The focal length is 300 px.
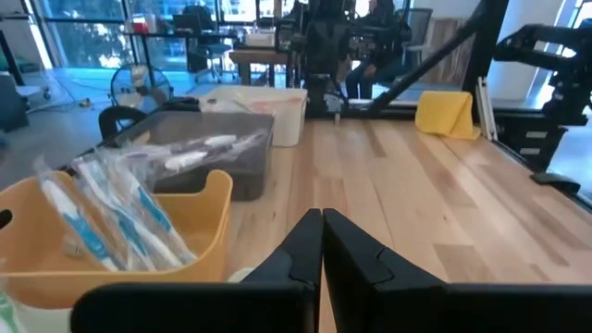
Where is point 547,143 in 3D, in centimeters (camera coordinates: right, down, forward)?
(60.6, -6.2, 71.9)

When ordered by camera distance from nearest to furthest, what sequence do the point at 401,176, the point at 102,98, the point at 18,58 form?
the point at 401,176 → the point at 102,98 → the point at 18,58

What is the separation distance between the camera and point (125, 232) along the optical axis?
0.26 meters

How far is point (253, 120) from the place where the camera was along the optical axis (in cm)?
48.1

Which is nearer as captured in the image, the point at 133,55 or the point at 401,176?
the point at 401,176

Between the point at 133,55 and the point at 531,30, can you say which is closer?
the point at 531,30

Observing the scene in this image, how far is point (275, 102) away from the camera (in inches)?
23.89

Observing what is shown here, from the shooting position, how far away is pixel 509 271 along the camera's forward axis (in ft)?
0.98

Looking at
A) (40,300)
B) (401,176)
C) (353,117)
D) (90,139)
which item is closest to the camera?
(40,300)

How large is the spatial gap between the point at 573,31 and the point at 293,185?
73.6cm

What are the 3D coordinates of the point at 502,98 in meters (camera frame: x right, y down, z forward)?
(2.492, -0.863, 3.608)

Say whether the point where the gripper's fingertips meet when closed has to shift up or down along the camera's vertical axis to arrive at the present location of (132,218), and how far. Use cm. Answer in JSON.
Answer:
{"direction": "down", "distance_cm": 2.5}

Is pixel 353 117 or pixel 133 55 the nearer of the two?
pixel 353 117

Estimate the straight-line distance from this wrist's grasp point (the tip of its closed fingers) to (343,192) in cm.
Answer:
32.5

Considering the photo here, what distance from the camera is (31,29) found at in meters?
4.11

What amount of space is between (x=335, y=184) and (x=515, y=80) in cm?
413.2

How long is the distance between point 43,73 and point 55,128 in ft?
6.56

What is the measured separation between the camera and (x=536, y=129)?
27.91 inches

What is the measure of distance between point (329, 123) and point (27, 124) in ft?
12.33

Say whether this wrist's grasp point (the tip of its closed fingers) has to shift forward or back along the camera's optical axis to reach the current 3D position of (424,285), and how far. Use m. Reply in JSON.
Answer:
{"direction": "back", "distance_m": 0.054}

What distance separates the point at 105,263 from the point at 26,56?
214.61 inches

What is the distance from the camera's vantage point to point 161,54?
4.12 metres

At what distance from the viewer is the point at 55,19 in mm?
4194

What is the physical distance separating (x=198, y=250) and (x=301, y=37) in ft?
1.31

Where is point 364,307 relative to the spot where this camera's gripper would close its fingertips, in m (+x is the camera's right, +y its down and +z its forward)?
(0.004, 0.010, -0.047)

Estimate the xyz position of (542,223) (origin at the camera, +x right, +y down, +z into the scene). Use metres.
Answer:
(0.306, 0.068, 0.371)

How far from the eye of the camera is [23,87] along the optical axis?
11.964 ft
